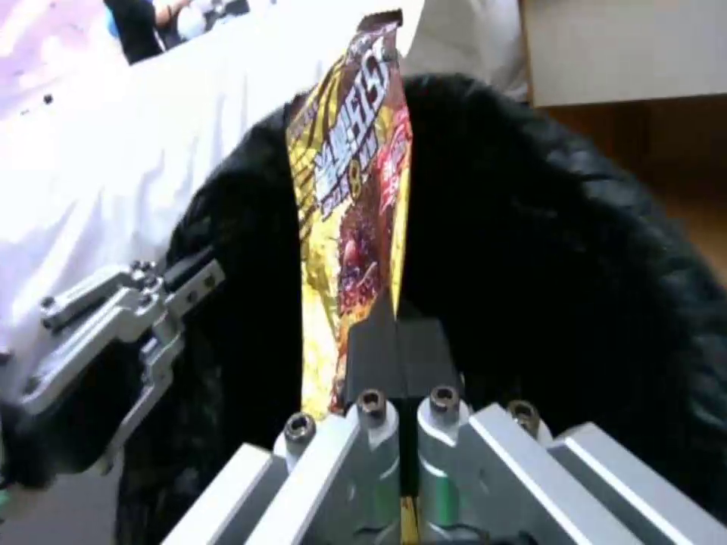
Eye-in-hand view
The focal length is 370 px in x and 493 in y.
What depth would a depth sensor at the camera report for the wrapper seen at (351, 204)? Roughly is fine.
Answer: 13 centimetres
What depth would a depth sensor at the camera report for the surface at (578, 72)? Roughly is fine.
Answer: 59 centimetres
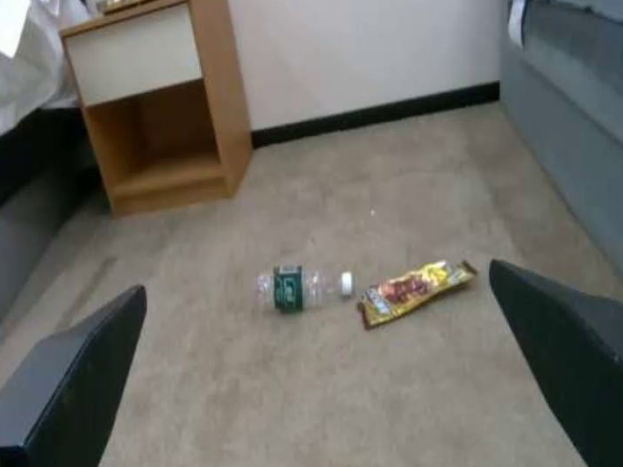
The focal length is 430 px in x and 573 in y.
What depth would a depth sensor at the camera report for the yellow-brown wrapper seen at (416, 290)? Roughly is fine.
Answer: 78 centimetres
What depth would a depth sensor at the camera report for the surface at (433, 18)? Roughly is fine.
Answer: 136 centimetres
